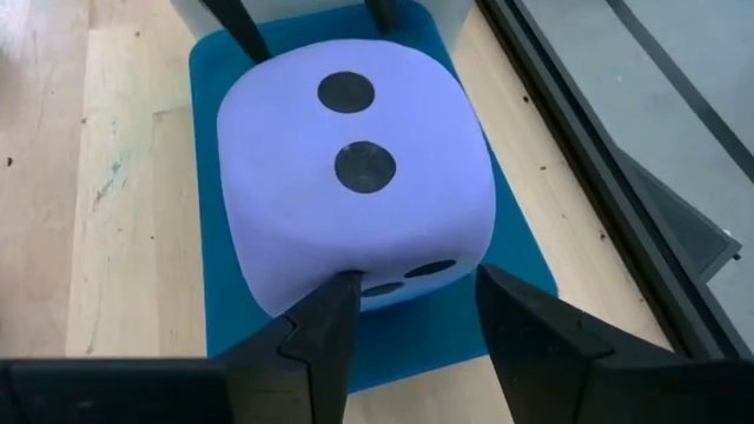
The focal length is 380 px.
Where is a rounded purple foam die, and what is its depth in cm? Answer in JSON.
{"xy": [357, 166], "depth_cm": 10.1}
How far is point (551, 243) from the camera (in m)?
0.22
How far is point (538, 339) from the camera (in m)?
0.07
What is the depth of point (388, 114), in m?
0.11
